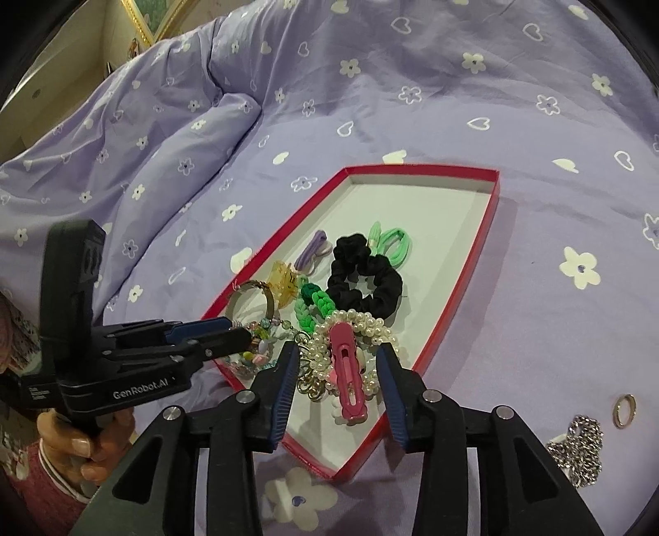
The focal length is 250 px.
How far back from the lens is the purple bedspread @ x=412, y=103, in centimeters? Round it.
34 cm
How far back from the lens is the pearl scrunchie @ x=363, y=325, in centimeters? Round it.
16 cm
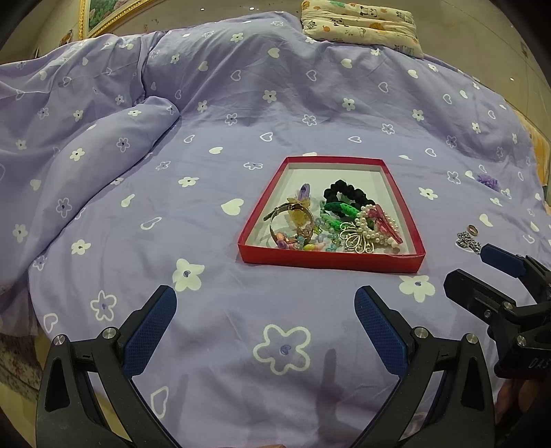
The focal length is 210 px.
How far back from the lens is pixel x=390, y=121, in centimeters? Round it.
52 cm
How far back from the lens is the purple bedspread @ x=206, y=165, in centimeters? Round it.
47 cm
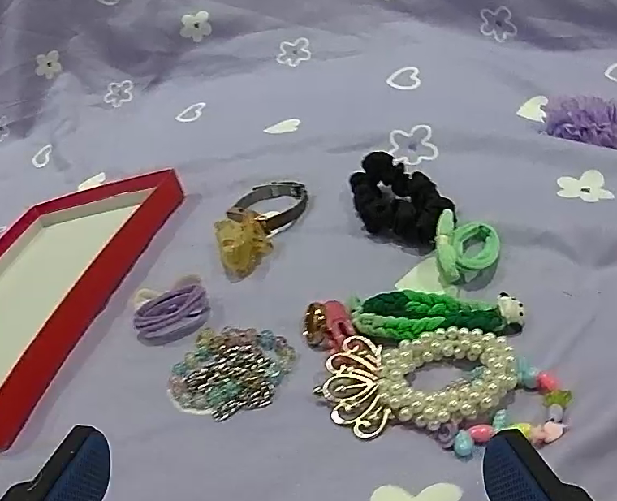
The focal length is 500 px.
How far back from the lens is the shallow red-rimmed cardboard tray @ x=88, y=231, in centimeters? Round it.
46 cm
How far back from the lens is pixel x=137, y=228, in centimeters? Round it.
39 cm
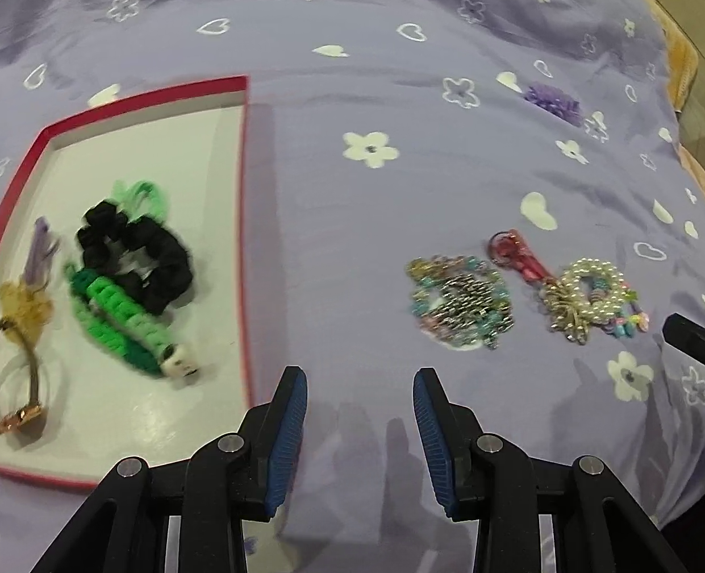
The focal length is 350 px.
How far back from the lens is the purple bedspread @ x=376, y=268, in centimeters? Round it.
20 cm
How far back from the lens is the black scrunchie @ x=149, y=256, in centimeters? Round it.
17 cm
